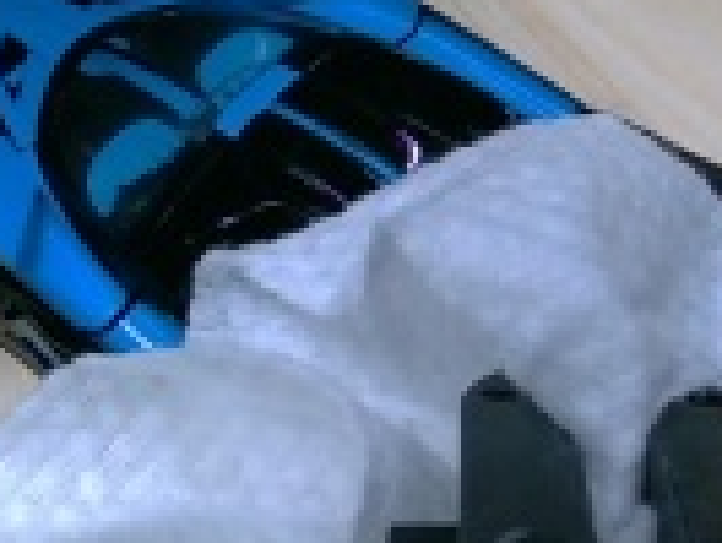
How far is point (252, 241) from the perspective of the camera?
0.142m

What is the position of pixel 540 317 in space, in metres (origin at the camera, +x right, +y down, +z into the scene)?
(0.014, 0.004, 0.091)

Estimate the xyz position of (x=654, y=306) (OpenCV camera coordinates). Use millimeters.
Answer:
(24, 3, 94)

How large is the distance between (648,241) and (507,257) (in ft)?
0.039

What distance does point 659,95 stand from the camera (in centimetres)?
17.9

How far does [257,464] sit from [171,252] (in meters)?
0.058

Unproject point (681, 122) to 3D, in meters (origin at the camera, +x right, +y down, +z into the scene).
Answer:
(0.048, -0.022, 0.175)

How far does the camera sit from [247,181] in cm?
14.5

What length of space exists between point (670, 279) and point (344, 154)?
0.060 meters

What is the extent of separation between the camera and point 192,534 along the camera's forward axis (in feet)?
0.284

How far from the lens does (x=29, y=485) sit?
0.087 metres

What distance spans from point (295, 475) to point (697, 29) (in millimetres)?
125

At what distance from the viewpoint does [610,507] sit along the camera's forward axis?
3.43 inches

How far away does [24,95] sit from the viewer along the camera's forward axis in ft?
0.497

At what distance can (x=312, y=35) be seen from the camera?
0.507ft

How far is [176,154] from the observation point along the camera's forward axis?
147 millimetres
